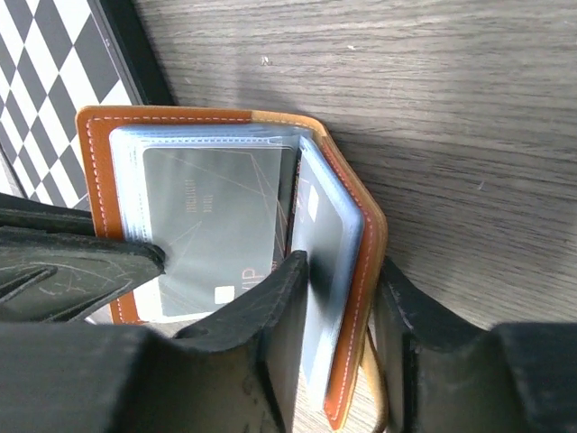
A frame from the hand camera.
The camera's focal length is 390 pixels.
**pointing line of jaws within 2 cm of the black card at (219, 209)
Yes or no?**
no

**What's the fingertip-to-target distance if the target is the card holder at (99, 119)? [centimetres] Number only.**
9.6

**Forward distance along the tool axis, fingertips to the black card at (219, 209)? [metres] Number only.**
0.017

